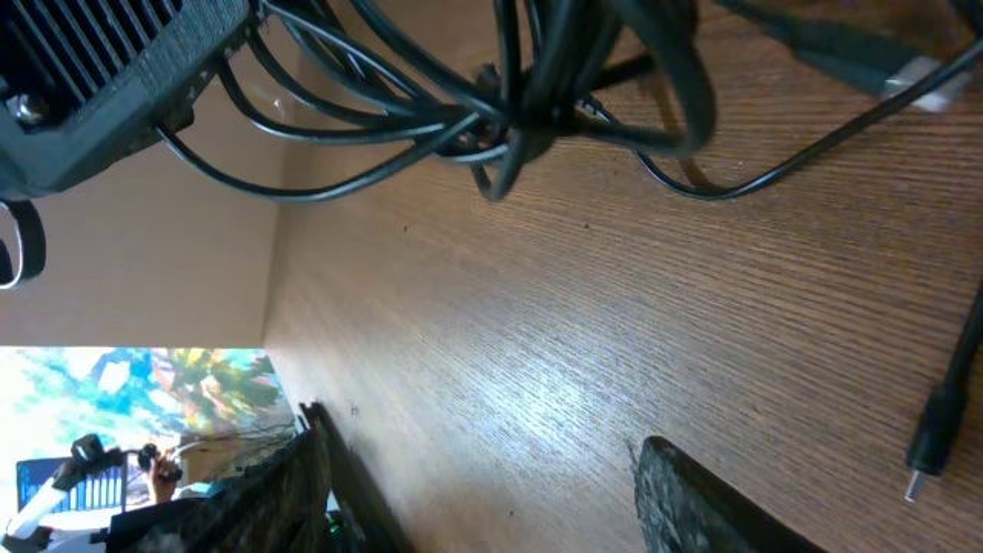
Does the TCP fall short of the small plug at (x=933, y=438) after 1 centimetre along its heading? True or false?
true
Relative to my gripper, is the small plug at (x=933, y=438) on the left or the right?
right
